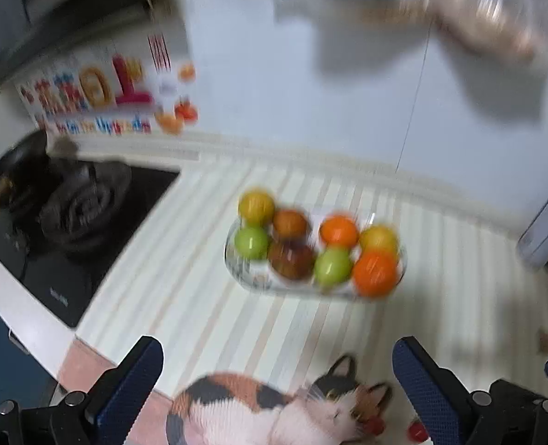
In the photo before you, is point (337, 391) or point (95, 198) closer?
point (337, 391)

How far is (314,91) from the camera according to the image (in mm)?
444

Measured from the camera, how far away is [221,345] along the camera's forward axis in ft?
1.19

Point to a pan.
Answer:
[11, 169]

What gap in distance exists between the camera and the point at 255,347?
1.177ft

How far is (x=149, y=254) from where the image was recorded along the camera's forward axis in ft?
1.54

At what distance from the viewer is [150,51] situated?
0.46 meters

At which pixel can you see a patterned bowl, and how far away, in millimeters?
(231, 261), 422 millimeters

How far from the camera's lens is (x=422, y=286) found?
0.40m

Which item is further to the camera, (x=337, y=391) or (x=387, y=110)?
(x=387, y=110)

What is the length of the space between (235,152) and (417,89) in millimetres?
388

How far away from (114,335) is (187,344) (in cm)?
13.2

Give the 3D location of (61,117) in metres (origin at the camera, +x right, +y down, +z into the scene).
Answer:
(-0.710, -0.379, 0.712)

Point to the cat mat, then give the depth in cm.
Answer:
[265,413], 30.0 cm

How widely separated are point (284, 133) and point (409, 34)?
0.30 m

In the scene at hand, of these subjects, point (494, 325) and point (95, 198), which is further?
point (95, 198)

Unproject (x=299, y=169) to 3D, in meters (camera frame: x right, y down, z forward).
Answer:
(0.053, -0.109, 0.576)

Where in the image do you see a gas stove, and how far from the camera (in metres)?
(81, 215), 0.527 metres

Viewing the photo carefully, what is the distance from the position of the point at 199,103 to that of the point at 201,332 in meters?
0.44

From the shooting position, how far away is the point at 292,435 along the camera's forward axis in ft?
0.92

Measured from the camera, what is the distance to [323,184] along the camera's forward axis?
0.55 metres
